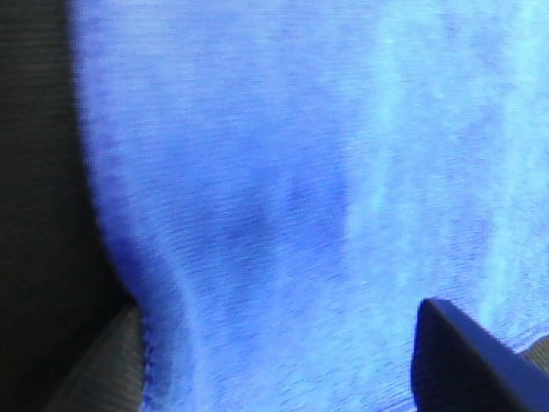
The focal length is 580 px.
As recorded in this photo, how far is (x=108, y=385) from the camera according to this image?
3.97 inches

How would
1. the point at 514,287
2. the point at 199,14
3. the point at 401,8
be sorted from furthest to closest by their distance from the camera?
the point at 514,287, the point at 401,8, the point at 199,14

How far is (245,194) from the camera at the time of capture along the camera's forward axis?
0.421 feet

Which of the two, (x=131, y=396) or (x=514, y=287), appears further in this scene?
(x=514, y=287)

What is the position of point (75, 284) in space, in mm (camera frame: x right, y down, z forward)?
(-38, 15, 111)

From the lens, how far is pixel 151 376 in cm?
12.5

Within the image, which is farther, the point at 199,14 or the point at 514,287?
the point at 514,287

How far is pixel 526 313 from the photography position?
0.222 m

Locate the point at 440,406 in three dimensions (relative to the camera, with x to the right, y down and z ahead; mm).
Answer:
(30, 36, 106)

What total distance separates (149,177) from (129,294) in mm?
24

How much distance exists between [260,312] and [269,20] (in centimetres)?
6.7

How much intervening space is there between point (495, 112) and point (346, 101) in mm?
63

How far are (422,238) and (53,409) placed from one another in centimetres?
11.9

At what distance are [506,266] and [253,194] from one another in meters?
0.117

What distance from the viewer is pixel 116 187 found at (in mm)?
110

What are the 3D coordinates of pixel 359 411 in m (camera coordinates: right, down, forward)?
(0.025, 0.060, 0.173)

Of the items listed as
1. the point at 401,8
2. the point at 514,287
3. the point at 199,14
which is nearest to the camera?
the point at 199,14

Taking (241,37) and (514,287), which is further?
(514,287)

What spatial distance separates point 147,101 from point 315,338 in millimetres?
79

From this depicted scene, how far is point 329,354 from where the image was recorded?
0.159 meters

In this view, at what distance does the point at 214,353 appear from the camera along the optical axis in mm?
134

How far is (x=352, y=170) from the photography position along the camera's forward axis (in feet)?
0.480

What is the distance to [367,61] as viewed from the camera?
0.459 ft
